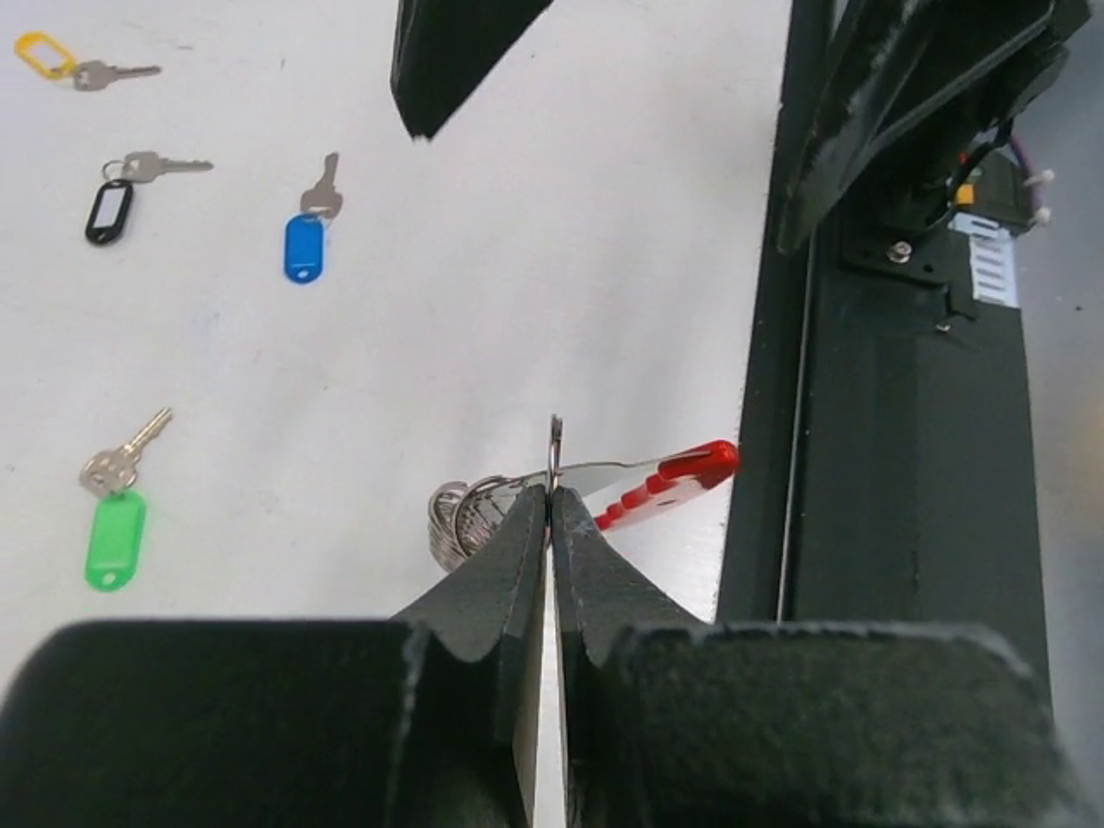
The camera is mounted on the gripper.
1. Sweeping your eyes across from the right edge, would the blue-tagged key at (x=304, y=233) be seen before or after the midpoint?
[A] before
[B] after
B
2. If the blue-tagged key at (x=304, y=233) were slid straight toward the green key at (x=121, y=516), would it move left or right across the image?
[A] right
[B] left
B
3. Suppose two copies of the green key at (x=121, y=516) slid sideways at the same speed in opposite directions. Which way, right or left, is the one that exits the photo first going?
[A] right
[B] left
B
